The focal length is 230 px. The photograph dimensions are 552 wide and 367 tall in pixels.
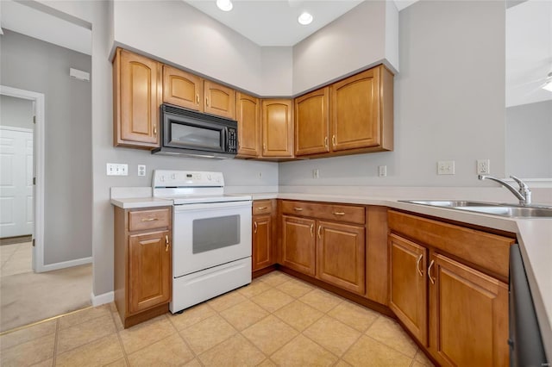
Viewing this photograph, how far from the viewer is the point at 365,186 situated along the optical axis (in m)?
2.54

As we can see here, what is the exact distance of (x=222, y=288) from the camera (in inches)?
84.8

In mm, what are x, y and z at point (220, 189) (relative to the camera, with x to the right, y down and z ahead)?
(-659, 66, 2775)

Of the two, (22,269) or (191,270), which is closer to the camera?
(191,270)

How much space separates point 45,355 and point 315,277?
2014mm

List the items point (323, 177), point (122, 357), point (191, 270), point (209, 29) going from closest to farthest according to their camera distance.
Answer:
point (122, 357)
point (191, 270)
point (209, 29)
point (323, 177)

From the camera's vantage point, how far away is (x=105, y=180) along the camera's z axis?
2043 millimetres

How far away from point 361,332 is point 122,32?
2940mm

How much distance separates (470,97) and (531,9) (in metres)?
0.70

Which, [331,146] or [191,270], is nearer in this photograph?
[191,270]

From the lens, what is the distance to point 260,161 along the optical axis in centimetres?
332

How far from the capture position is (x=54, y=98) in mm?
2811

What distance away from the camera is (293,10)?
7.72 ft

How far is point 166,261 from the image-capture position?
1.84 meters

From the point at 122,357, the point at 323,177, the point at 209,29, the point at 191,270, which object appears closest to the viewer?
the point at 122,357

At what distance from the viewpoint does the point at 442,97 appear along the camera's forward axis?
6.67 feet

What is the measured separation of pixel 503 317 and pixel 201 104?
2605 millimetres

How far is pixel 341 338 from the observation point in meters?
1.60

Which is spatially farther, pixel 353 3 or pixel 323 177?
pixel 323 177

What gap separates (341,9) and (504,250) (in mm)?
2425

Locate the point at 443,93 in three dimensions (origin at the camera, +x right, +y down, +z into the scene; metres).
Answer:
(1.45, -0.78, 2.03)

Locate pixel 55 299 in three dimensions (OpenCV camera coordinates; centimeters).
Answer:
(-199, 104, 211)

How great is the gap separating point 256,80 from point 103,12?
1.54 m
